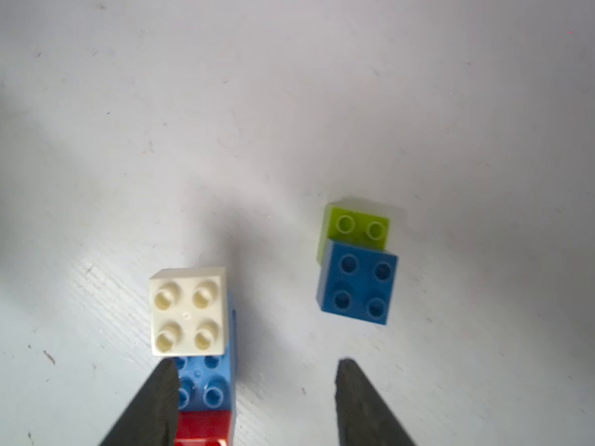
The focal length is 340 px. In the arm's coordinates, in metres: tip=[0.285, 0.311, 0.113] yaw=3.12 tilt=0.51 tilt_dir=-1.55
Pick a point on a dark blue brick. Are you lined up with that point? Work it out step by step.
Dark blue brick: at (356, 270)
Where the gripper would land: (255, 286)
Gap right in the image ≈ 0.048 m
Gap up in the image ≈ 0.016 m
Image right, in the arm's axes = (cos(yaw), sin(yaw)) = (cos(3.12), sin(3.12)) = (-1.000, 0.022)
Image up, in the arm's axes = (-sin(yaw), cos(yaw)) = (-0.022, -1.000)
Move = gap right × image right + gap up × image up = 0.048 × (-1.000, 0.022) + 0.016 × (-0.022, -1.000) = (-0.048, -0.015) m
New position = tip + move = (0.285, 0.311) + (-0.048, -0.015) = (0.237, 0.296) m
Length of the move = √((-0.048)² + (-0.015)²) = 0.050 m
Lined up (within 0.02 m)? 0.050 ≥ 0.02, so no
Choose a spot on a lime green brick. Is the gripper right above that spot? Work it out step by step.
Lime green brick: at (356, 228)
Where the gripper would land: (255, 286)
Gap right in the image ≈ 0.053 m
Gap up in the image ≈ 0.033 m
Image right, in the arm's axes = (cos(yaw), sin(yaw)) = (cos(3.12), sin(3.12)) = (-1.000, 0.022)
Image up, in the arm's axes = (-sin(yaw), cos(yaw)) = (-0.022, -1.000)
Move = gap right × image right + gap up × image up = 0.053 × (-1.000, 0.022) + 0.033 × (-0.022, -1.000) = (-0.054, -0.032) m
New position = tip + move = (0.285, 0.311) + (-0.054, -0.032) = (0.231, 0.279) m
Length of the move = √((-0.054)² + (-0.032)²) = 0.063 m
Lined up (within 0.02 m)? 0.063 ≥ 0.02, so no
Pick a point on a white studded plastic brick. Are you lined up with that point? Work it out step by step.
White studded plastic brick: at (187, 293)
Where the gripper would land: (255, 286)
Gap right in the image ≈ -0.029 m
Gap up in the image ≈ 0.009 m (measured parallel to the ground, though from here the point appears below the landing spot)
Image right, in the arm's axes = (cos(yaw), sin(yaw)) = (cos(3.12), sin(3.12)) = (-1.000, 0.022)
Image up, in the arm's axes = (-sin(yaw), cos(yaw)) = (-0.022, -1.000)
Move = gap right × image right + gap up × image up = -0.029 × (-1.000, 0.022) + 0.009 × (-0.022, -1.000) = (0.029, -0.010) m
New position = tip + move = (0.285, 0.311) + (0.029, -0.010) = (0.314, 0.301) m
Length of the move = √(0.029² + (-0.010)²) = 0.031 m
Lined up (within 0.02 m)? 0.031 ≥ 0.02, so no
